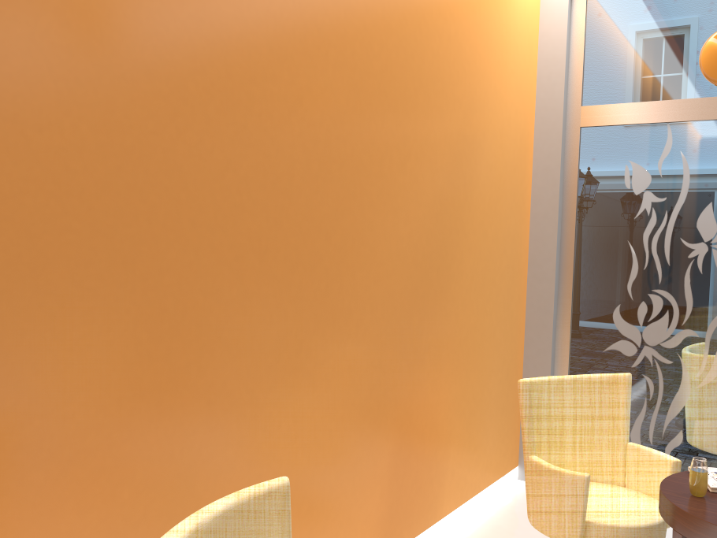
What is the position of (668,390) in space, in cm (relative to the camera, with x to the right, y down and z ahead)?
(201, 79, 449)

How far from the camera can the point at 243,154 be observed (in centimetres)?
241

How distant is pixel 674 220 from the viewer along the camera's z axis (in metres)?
4.47

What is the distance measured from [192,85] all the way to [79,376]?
3.09 feet

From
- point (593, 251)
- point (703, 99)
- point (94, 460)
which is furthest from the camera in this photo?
point (593, 251)

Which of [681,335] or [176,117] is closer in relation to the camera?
[176,117]

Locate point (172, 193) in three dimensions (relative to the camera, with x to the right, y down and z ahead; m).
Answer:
(-0.57, -0.23, 2.15)

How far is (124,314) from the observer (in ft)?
6.63

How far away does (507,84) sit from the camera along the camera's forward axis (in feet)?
14.5

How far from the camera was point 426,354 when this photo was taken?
3649 millimetres

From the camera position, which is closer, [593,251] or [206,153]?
[206,153]

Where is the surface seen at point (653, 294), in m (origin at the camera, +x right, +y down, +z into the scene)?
(1.94, 0.17, 4.54)

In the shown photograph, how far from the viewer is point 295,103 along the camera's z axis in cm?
263

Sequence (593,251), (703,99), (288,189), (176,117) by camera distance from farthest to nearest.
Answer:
(593,251), (703,99), (288,189), (176,117)

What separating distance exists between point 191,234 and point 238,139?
38 centimetres

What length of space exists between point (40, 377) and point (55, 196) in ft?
1.53

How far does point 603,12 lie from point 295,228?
3214 mm

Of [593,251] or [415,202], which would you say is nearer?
[415,202]

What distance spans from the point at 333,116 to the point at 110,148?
3.61ft

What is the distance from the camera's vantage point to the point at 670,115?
4.47 meters

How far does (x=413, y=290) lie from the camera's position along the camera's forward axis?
3.49 meters

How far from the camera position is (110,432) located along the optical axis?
2.00 meters

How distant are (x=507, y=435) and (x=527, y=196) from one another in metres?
1.65
